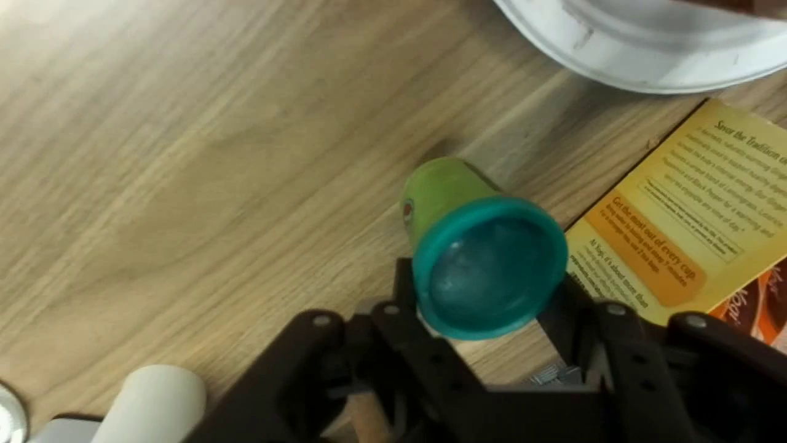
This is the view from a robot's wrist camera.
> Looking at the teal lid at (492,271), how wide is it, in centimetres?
Something like 4.9cm.
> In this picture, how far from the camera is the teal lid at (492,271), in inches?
Its depth is about 5.9in.
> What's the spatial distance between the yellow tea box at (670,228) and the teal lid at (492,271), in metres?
Around 0.093m.
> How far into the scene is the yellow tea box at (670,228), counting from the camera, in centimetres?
Estimated at 18.9cm.
